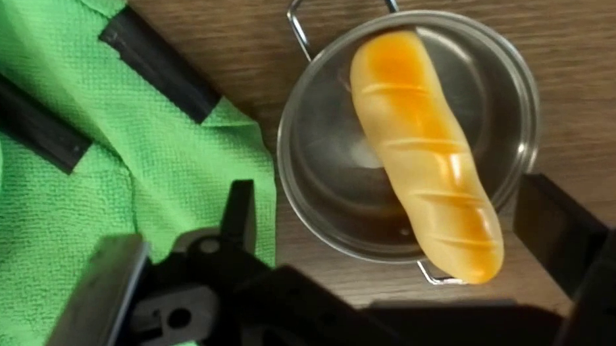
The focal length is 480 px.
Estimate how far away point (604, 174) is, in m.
0.222
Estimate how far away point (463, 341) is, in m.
0.087
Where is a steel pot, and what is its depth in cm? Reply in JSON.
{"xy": [340, 168], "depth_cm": 21.0}
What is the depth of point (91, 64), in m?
0.178
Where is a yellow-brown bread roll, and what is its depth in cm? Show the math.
Position in the image: (428, 162)
Edge pixels: (388, 178), (467, 143)
Size in the image = sqrt((467 - 388)^2 + (178 - 143)^2) = 86 px
True size ≈ 3.1 cm
Distance from the camera = focal length * true size / size in the image = 480 * 3.1 / 86 = 17.3 cm
